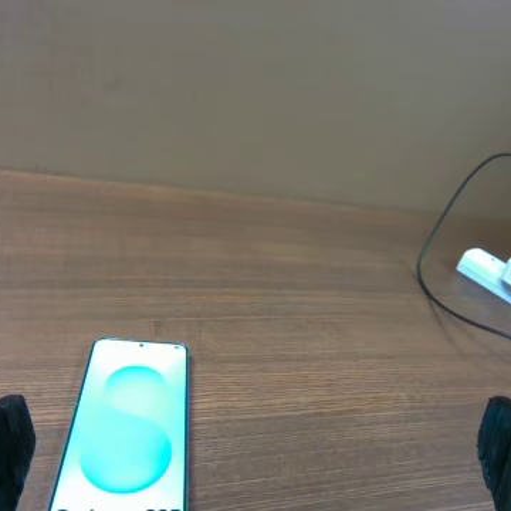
Would you say the phone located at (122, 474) is less than 100 mm from the gripper's fingertips?

No

